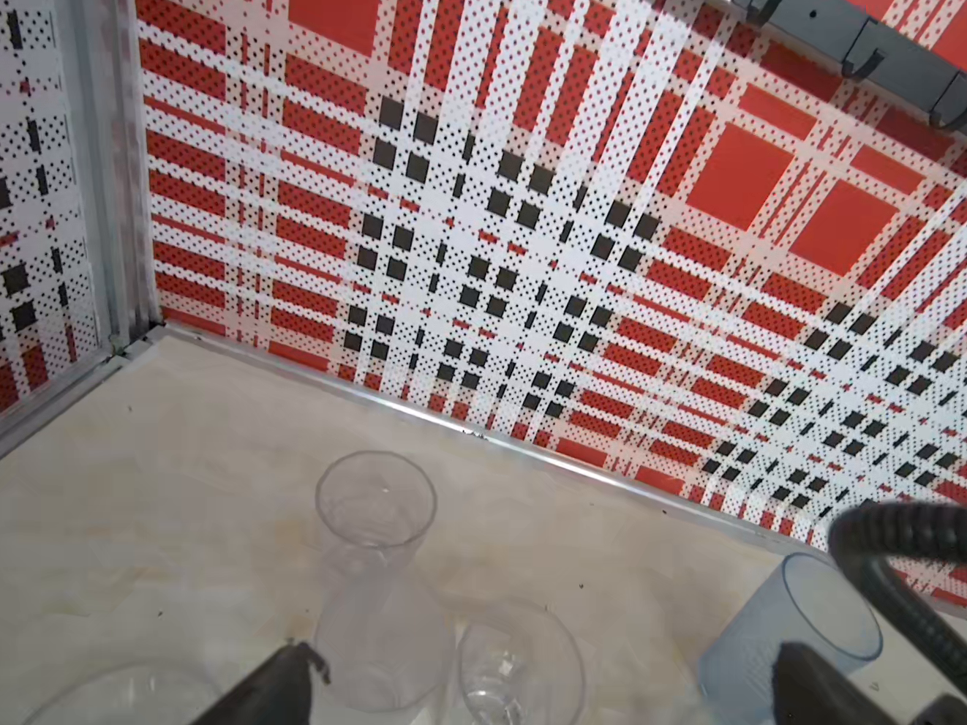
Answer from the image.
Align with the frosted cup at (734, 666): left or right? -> Right
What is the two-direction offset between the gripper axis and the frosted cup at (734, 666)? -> Right: 16.3 cm; down: 29.1 cm
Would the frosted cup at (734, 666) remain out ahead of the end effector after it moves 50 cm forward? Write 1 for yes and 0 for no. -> 0
